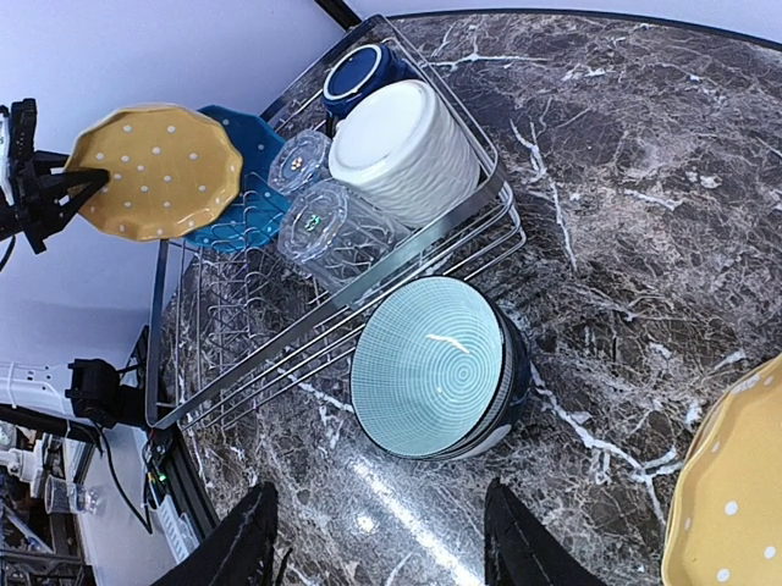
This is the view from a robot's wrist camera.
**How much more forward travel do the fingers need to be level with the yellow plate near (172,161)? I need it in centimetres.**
33.3 cm

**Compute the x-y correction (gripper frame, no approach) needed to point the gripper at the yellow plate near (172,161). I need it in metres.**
0.211 m left, then 0.046 m up

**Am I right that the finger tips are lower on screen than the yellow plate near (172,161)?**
yes

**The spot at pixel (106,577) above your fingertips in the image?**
no

